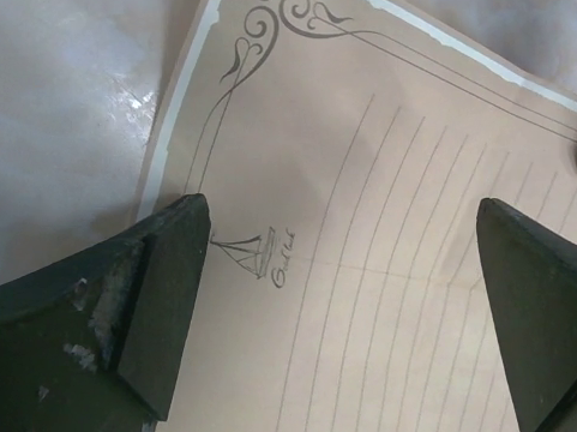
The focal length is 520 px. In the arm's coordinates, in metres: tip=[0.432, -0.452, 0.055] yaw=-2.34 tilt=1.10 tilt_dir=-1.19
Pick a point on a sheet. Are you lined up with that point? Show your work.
Sheet: at (349, 124)
Where the gripper would land, going straight down: (286, 209)
Error right in the image ≈ 0.022 m
Error up in the image ≈ 0.029 m
Image right, in the arm's axes = (cos(yaw), sin(yaw)) = (cos(-2.34), sin(-2.34)) = (-0.696, -0.718)
Image up, in the arm's axes = (-sin(yaw), cos(yaw)) = (0.718, -0.696)
Move = error right × image right + error up × image up = 0.022 × (-0.696, -0.718) + 0.029 × (0.718, -0.696) = (0.006, -0.036) m
New position = tip + move = (0.432, -0.452) + (0.006, -0.036) = (0.438, -0.488) m
Distance to move = √(0.006² + (-0.036)²) = 0.036 m
Lined up (within 0.02 m)? 0.036 ≥ 0.02, so no
